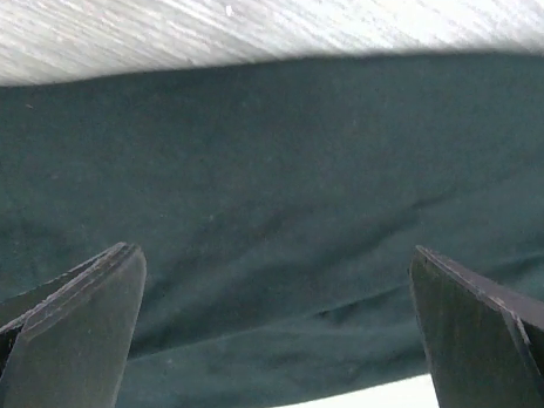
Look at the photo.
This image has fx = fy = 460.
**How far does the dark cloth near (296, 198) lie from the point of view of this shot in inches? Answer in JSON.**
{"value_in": 9.9}

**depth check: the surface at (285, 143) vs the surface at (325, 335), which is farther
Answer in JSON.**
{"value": "surface at (325, 335)"}

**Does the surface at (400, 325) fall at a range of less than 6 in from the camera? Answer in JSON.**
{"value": false}

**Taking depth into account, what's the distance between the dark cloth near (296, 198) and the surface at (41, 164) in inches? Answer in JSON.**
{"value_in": 4.9}

